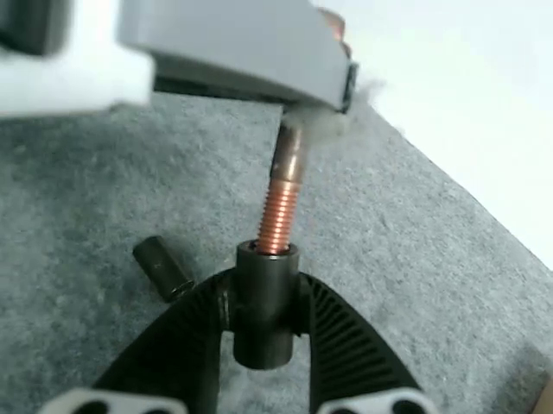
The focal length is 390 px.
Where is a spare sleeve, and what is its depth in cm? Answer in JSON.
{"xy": [162, 268], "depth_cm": 20.4}
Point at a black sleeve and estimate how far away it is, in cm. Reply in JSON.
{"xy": [263, 323], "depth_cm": 11.3}
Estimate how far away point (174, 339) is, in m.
0.091
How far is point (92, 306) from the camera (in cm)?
18.9
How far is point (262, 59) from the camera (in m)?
0.068
